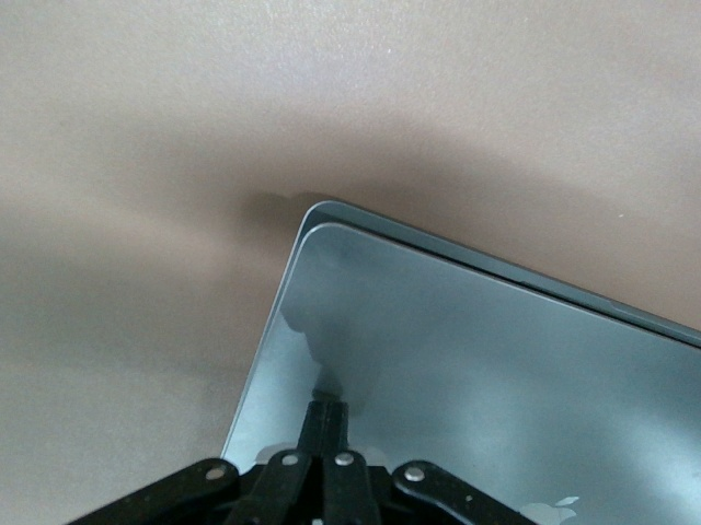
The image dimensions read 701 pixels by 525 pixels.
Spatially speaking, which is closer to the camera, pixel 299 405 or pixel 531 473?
pixel 299 405

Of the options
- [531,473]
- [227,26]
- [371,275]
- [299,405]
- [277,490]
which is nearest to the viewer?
[277,490]

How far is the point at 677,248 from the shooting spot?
16.7cm

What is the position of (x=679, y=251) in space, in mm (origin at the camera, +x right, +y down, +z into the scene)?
(130, -7, 168)

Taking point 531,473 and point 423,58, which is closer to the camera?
point 423,58

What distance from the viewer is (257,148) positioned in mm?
142

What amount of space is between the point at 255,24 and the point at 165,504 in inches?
5.21

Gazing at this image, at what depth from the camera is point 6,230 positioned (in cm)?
14.7

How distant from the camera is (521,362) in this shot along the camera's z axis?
7.01 inches

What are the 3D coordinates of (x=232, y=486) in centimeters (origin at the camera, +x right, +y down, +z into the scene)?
(-3.1, 5.6, 10.7)

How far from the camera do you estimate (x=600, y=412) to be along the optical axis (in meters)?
0.193

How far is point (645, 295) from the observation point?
0.175 m

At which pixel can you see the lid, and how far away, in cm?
[438,372], 17.7 cm

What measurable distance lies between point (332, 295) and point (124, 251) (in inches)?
3.04

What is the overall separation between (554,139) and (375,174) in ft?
0.209

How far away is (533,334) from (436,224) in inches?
2.48

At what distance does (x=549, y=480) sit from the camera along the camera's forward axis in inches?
8.17

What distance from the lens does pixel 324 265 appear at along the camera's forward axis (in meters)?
0.155
